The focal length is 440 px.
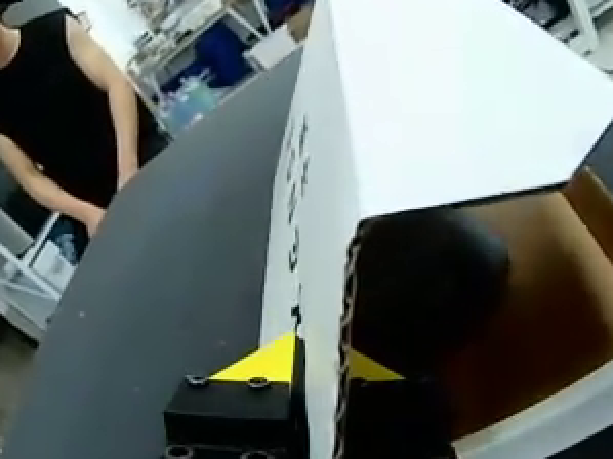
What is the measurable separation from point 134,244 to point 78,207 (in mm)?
691

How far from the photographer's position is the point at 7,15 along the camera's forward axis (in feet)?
12.42

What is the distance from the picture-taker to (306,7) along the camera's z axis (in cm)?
377.9

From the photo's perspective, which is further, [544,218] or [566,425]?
[544,218]

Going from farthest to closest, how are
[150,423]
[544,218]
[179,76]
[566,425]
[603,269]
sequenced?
[179,76] > [150,423] > [544,218] > [603,269] > [566,425]

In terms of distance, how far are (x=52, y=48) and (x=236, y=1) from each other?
3.46 metres

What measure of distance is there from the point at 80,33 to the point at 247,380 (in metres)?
1.27

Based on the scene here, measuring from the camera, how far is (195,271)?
349 millimetres

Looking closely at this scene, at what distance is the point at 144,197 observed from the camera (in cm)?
62.0

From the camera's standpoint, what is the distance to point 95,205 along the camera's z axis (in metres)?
1.07

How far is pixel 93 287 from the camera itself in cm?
50.3

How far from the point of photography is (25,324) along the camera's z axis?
280.1 cm

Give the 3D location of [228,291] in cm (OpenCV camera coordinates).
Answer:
(-5.4, 4.4, 29.6)

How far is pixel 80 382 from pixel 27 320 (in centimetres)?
319.7

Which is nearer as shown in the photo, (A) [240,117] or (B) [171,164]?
(A) [240,117]

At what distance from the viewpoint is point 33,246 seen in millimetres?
2622

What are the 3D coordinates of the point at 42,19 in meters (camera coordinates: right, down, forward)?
(-0.784, -0.592, 0.987)

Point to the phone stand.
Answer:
(441,275)
